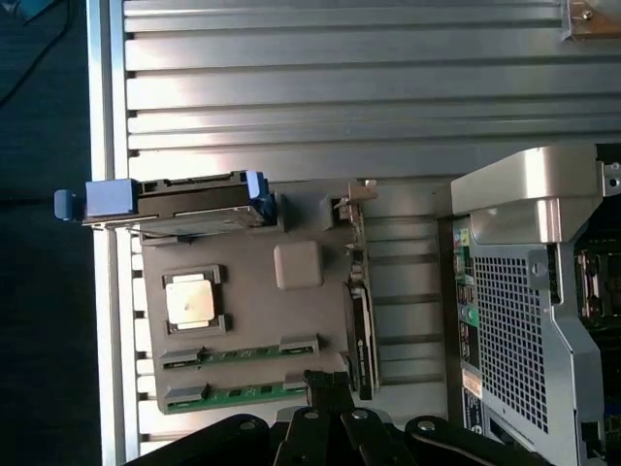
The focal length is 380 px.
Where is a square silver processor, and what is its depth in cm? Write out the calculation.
Position in the image: (190, 308)
Edge pixels: (187, 274), (192, 328)
Size in pixels = sqrt((192 - 187)**2 + (328 - 274)**2) = 54 px
Real size ~ 5.0 cm
Depth = focal length * real size / size in pixels = 380 * 5.0 / 54 = 35.2 cm
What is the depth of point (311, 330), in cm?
36.8
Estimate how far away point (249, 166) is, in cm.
38.2
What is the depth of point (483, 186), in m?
0.27
